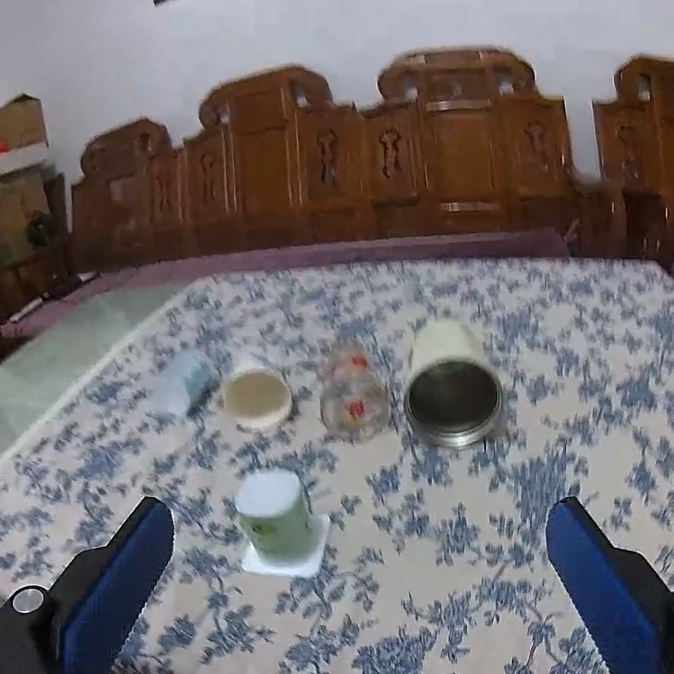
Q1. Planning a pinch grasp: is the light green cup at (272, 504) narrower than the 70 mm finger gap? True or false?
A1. true

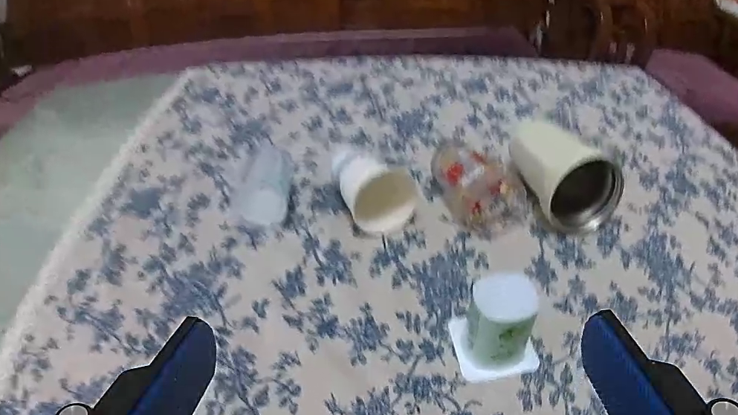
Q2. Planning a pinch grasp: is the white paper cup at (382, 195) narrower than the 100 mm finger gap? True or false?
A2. true

